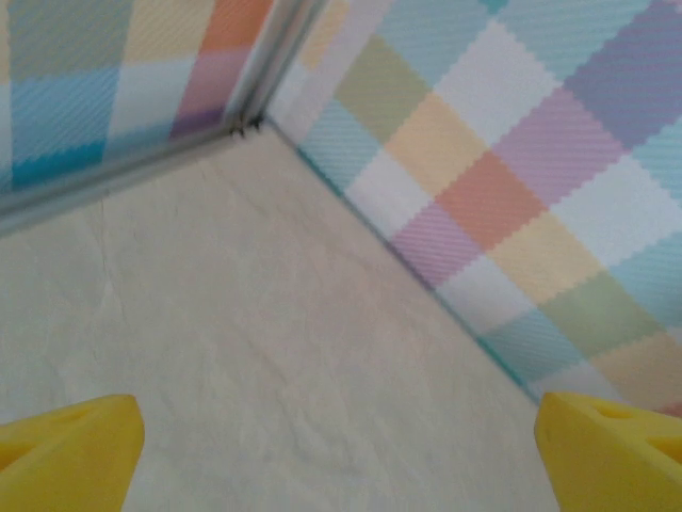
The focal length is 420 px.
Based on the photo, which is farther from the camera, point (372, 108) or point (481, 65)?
point (372, 108)

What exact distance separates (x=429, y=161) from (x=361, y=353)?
0.228 m

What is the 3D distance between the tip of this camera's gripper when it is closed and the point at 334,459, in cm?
28.8

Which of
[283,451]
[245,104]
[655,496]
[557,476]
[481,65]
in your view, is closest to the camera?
[655,496]

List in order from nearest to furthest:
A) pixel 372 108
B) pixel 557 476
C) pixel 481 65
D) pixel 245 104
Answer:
pixel 557 476, pixel 481 65, pixel 372 108, pixel 245 104

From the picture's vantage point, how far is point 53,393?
27.2 centimetres

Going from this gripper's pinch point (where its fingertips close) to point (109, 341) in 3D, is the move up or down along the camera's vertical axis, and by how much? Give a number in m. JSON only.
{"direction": "down", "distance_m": 0.027}

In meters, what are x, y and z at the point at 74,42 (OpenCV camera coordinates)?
(-0.191, -0.157, 0.302)

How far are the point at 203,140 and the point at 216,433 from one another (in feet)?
1.097

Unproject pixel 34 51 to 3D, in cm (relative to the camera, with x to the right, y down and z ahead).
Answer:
(-20.7, -14.2, 28.6)

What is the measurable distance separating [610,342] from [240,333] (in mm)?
406

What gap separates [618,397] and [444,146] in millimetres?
360

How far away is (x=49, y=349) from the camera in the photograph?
0.929 ft

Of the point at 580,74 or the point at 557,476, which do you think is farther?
the point at 580,74

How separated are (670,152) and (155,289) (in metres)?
0.460

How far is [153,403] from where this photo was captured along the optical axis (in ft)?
0.983

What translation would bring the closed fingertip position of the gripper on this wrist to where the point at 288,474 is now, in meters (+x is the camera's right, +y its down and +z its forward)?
(-0.037, 0.133, 0.229)

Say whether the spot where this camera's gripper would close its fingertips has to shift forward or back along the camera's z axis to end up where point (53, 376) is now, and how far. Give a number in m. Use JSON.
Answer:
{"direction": "forward", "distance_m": 0.184}

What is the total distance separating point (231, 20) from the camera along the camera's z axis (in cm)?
41.1

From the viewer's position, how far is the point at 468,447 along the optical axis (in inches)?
16.95

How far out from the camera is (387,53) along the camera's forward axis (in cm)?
44.6

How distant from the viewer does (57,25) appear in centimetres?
28.3

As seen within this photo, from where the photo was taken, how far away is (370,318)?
0.455 m

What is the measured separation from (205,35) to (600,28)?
35.4 centimetres

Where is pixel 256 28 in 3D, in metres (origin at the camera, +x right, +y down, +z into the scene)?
(-0.085, -0.248, 0.450)

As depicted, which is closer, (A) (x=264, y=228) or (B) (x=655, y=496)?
(B) (x=655, y=496)

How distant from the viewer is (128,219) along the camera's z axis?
14.42 inches
